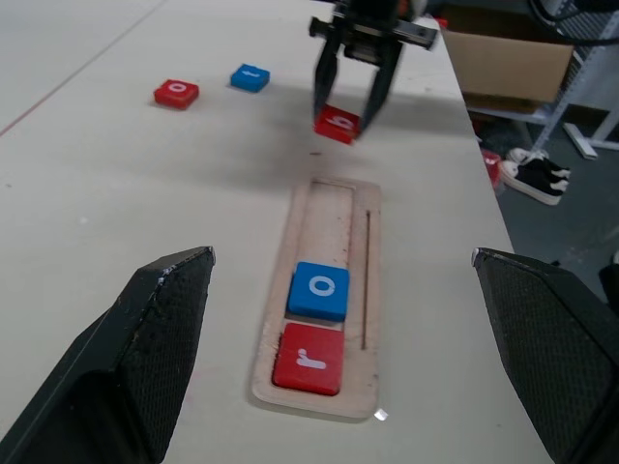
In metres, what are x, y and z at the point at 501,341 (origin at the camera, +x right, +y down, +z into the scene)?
(0.046, 0.025, 0.090)

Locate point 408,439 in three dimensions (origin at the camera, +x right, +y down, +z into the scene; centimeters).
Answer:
(4.3, 8.9, 16.6)

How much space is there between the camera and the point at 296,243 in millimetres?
231

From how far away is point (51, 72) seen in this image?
0.336 metres

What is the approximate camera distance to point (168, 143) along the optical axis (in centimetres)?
28.8

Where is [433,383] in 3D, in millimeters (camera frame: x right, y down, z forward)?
(60, 72, 185)

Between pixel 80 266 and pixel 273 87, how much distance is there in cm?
25.2

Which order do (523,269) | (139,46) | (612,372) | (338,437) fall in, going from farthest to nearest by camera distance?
(139,46) > (338,437) > (523,269) > (612,372)

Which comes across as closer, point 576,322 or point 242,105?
point 576,322

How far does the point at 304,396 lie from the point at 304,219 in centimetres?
11.2

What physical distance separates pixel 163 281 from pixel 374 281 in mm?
161

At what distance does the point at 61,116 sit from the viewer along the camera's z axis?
294 mm

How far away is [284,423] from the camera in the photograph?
6.44 inches

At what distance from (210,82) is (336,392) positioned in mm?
310

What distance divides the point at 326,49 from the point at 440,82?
212 mm

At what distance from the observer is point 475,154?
0.340m

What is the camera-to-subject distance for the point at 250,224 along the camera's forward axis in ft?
0.785

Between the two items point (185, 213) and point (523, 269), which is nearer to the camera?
point (523, 269)

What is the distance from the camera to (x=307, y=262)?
0.217 metres

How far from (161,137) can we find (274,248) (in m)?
0.141

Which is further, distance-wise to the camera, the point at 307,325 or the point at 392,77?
the point at 392,77

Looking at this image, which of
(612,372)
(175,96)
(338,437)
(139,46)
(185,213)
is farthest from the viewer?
(139,46)

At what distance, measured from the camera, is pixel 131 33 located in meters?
0.417
